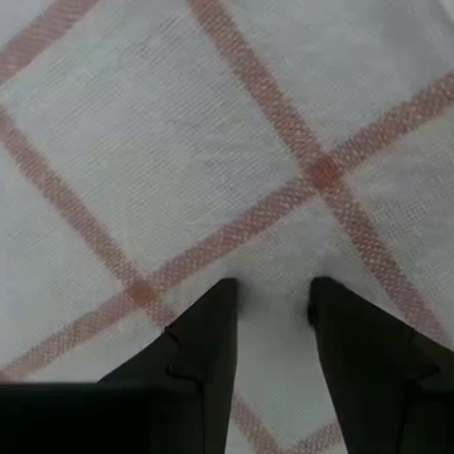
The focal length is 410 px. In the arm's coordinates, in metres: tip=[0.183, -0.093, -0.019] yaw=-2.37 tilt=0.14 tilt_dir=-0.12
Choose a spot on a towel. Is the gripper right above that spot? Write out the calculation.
Towel: at (275, 270)
Going straight down, the gripper lands at: (280, 297)
Error right in the picture ≈ -0.002 m
Error up in the picture ≈ 0.010 m
Picture right, in the arm's axes = (cos(yaw), sin(yaw)) = (cos(-2.37), sin(-2.37)) = (-0.717, -0.697)
Picture up, in the arm's axes = (-sin(yaw), cos(yaw)) = (0.697, -0.717)
Move = error right × picture right + error up × picture up = -0.002 × (-0.717, -0.697) + 0.010 × (0.697, -0.717) = (0.008, -0.006) m
Goal = tip + move = (0.183, -0.093) + (0.008, -0.006) = (0.191, -0.099) m
Distance to move = √(0.008² + (-0.006)²) = 0.010 m
Lined up (within 0.02 m)? 0.010 < 0.02, so yes
